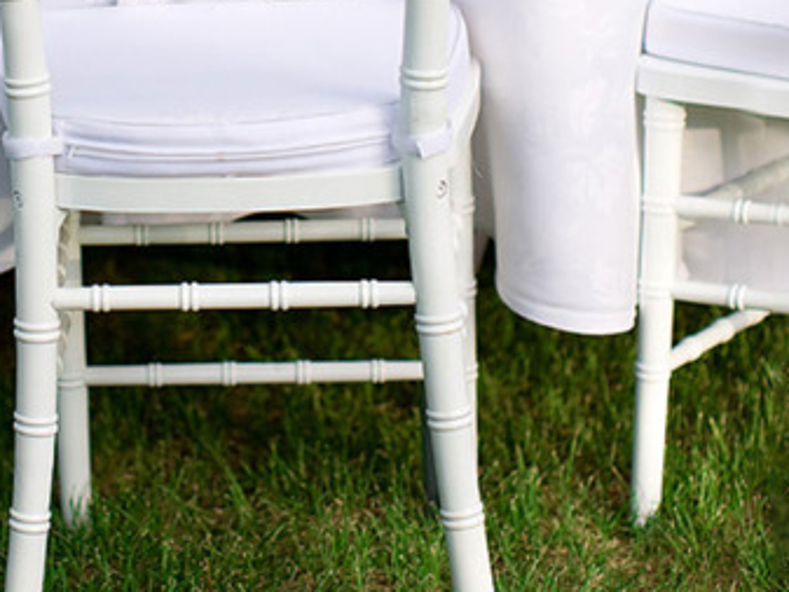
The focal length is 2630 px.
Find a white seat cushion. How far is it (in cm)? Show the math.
Position in the image: (232, 83)
Opposite edges: (55, 92), (467, 73)
Span in the image = √((467 − 55)² + (92 − 73)²) = 412 px
Physical span ≈ 34.3 cm
Distance = focal length × physical span / span in the image = 2630 × 34.3 / 412 = 219.0 cm
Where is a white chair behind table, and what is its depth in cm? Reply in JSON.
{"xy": [209, 52], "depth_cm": 226.3}
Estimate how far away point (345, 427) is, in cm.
279.6
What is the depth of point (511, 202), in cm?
241.9
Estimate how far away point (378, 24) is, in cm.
232.0
